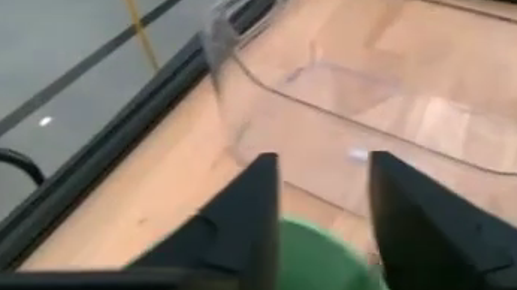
### Is the green cup at (316, 281) positioned less than 0.1 metres from the arm's fingertips?
yes

